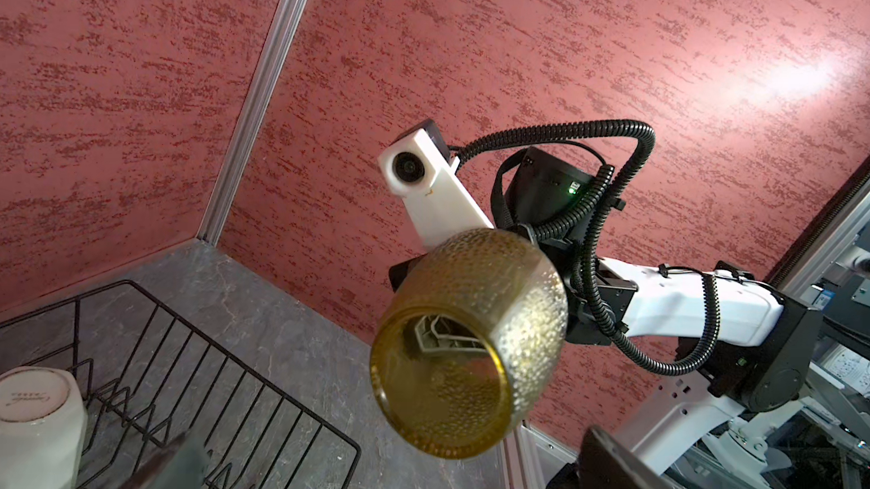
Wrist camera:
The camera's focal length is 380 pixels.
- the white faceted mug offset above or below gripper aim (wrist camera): down 15.5 centimeters
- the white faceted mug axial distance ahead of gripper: 9.9 centimeters
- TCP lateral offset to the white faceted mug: left 25.1 centimeters
